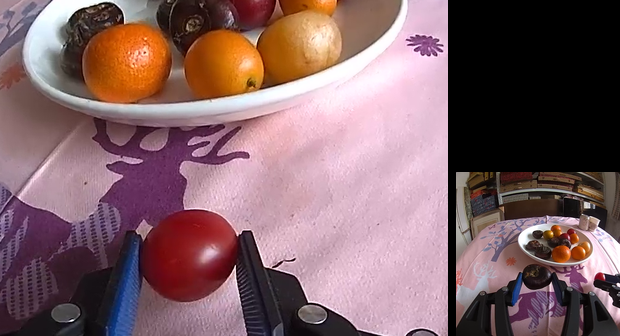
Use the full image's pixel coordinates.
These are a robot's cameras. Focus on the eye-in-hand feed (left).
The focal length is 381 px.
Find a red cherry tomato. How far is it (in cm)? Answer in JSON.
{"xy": [190, 254], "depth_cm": 10.9}
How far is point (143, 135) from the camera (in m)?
0.199
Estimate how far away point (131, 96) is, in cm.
18.5
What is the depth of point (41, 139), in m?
0.217
